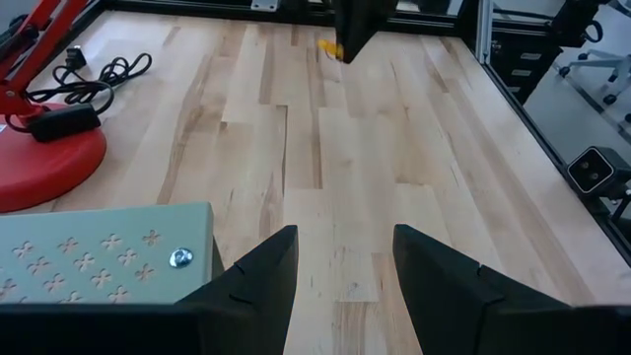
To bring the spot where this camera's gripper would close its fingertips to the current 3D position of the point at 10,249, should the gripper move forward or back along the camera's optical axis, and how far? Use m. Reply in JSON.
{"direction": "forward", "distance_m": 0.018}

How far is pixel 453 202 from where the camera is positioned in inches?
14.43

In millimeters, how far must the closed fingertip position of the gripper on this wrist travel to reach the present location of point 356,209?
240

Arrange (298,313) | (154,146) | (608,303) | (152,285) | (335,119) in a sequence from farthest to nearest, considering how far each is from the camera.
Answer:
1. (335,119)
2. (154,146)
3. (608,303)
4. (298,313)
5. (152,285)

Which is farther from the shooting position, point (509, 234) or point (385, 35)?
point (385, 35)

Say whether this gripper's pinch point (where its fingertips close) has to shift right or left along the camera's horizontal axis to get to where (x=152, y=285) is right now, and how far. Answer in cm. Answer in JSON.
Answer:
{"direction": "left", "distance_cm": 7.4}

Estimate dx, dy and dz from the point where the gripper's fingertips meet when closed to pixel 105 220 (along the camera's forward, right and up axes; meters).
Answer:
(0.031, -0.104, 0.001)

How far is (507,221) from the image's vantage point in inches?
14.00

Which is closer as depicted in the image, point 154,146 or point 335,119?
point 154,146

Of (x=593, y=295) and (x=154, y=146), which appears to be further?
(x=154, y=146)

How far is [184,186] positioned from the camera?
34.6cm

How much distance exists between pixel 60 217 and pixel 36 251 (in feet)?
0.055

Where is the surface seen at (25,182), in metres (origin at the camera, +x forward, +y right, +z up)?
(0.302, -0.280, -0.002)

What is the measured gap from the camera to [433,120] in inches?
18.59

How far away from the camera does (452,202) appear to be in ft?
1.202

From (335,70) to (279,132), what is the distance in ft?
0.632

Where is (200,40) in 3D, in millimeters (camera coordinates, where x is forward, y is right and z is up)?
(568, -210, 250)

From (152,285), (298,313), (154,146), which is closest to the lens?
(152,285)

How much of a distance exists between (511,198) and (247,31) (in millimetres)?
533

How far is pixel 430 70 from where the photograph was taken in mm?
575

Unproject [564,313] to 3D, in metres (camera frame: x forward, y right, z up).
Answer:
(0.043, 0.033, -0.018)

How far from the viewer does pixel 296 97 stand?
1.572ft

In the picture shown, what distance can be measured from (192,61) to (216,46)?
2.47 inches

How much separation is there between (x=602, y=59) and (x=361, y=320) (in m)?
3.489

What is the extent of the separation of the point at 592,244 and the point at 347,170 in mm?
279

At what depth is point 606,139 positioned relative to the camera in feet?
6.722

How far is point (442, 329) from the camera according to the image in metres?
0.074
